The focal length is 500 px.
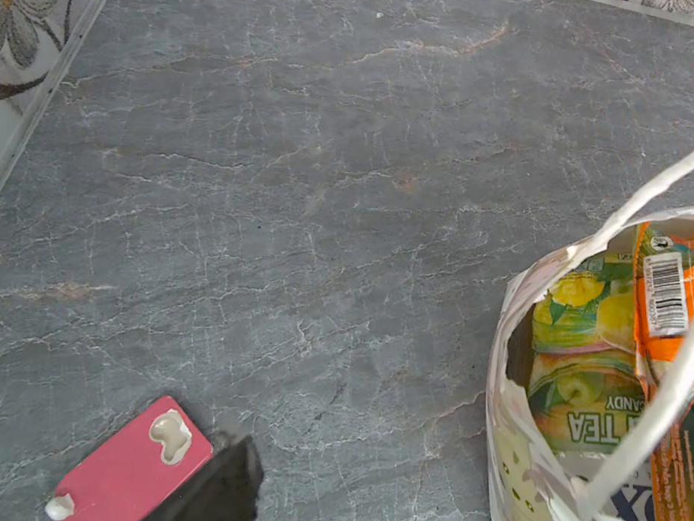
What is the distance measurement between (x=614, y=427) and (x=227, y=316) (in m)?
0.284

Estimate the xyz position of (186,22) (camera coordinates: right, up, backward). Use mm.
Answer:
(-138, 202, -497)

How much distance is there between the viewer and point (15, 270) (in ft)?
1.405

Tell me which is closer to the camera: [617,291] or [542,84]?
[617,291]

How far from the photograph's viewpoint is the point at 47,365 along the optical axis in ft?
1.333

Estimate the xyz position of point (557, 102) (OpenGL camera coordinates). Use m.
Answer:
(0.210, 0.148, -0.464)

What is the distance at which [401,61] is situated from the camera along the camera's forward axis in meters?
0.482

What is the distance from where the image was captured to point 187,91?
1.551 feet

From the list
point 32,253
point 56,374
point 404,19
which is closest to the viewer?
point 56,374

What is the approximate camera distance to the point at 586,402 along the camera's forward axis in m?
0.212

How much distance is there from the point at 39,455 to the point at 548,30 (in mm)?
523

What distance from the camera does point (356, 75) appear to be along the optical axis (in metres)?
0.477

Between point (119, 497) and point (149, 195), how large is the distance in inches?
7.46

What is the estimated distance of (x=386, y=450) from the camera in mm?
375

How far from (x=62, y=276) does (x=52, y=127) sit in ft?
0.378

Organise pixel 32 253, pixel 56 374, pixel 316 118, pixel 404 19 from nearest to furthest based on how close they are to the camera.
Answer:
pixel 56 374, pixel 32 253, pixel 316 118, pixel 404 19

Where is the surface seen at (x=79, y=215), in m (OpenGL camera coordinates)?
(-0.181, 0.035, -0.440)

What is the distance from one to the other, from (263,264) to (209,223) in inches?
2.03

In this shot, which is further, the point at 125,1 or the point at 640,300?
the point at 125,1

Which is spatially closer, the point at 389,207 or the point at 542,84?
the point at 389,207

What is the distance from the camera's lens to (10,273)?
427mm

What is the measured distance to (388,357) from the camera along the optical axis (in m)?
0.395

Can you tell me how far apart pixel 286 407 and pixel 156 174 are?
0.197 meters
